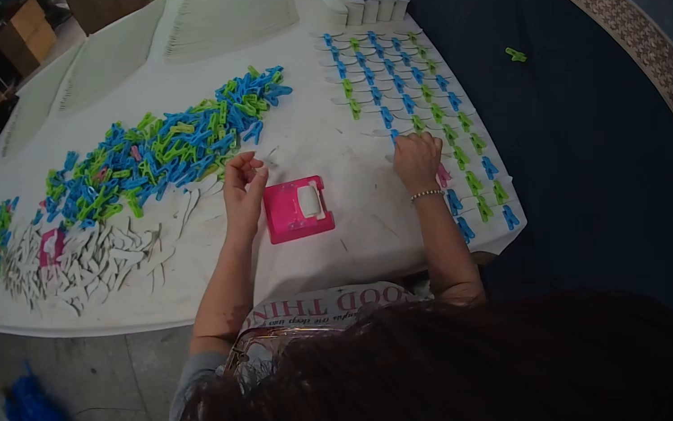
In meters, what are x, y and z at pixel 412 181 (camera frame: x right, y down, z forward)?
(0.129, -0.048, 0.456)

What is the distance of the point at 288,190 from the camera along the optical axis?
0.471 metres

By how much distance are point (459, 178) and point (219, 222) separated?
1.576ft

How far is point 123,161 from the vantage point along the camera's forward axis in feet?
1.517

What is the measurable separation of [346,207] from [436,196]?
16.3cm

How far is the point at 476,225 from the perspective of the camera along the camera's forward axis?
51.1 centimetres

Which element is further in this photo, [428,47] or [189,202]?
[428,47]

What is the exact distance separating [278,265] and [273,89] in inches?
14.86

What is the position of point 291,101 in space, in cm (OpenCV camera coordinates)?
(-9.9, -23.9, 56.9)

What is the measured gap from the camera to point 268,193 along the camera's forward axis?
46.6cm

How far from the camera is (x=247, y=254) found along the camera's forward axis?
1.329ft

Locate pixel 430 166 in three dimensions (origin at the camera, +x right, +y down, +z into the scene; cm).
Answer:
(16.3, -7.5, 45.5)

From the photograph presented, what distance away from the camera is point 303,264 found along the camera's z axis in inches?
18.37

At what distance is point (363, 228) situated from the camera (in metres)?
0.495

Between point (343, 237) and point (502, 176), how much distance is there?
0.395 m

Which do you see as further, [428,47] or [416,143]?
[428,47]

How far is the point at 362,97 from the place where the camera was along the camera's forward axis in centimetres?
57.9

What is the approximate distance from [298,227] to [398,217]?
0.184 metres

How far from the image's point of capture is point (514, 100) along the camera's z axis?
20.27 inches

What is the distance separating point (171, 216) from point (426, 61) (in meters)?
0.717
